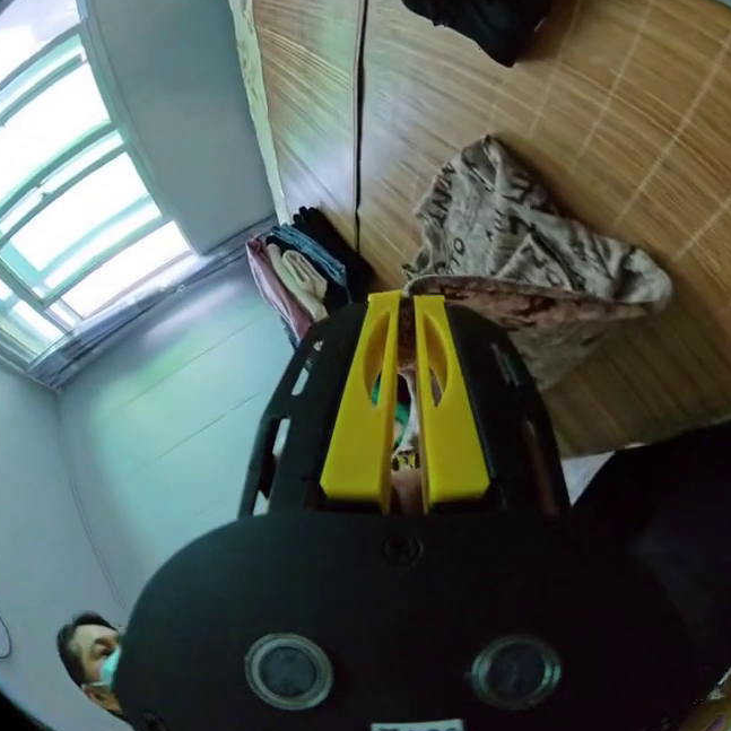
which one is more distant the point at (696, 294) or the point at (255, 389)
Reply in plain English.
The point at (255, 389) lies farther out.
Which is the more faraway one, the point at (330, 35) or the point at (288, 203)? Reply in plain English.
It's the point at (288, 203).
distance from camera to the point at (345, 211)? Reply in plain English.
Depth: 3.3 feet.
